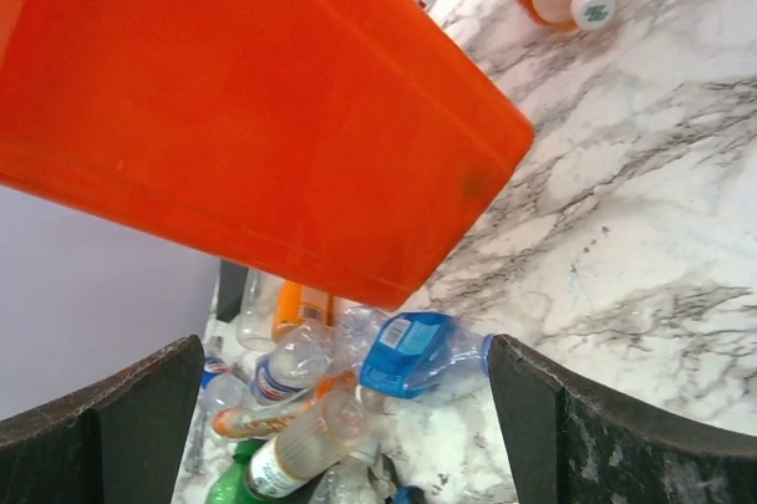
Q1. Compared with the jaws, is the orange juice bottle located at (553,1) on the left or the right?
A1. The answer is right.

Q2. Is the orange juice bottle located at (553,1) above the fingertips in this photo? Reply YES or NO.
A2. YES.

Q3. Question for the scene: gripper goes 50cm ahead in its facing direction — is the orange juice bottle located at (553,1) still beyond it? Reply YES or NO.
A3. NO

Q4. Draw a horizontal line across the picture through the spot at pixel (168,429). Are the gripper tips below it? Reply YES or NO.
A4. NO.

